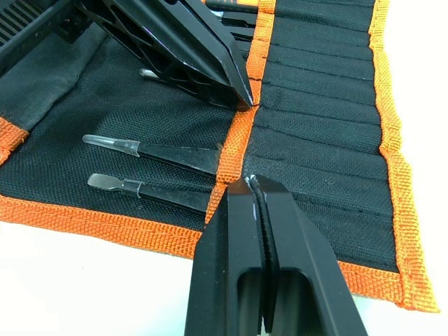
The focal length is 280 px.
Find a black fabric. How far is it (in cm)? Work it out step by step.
Position in the image: (315, 141)
Opposite edges: (249, 142), (381, 132)
Size in the image = sqrt((381 - 249)^2 + (142 - 132)^2) = 132 px
Actual size: about 5.8 cm
Depth = focal length * actual size / size in the image = 280 * 5.8 / 132 = 12.3 cm
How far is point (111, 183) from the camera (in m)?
0.106
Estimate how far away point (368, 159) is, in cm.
11.3
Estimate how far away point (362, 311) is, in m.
0.085
